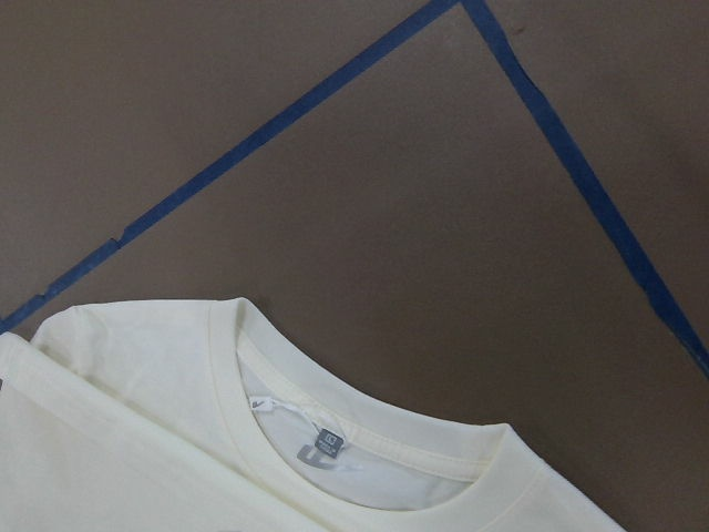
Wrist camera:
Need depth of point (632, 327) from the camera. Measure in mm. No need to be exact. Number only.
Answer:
241
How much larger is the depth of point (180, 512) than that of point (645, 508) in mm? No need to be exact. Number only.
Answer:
79
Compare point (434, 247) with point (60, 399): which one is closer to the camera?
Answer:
point (434, 247)
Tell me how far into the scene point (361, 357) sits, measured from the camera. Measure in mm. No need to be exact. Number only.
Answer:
284
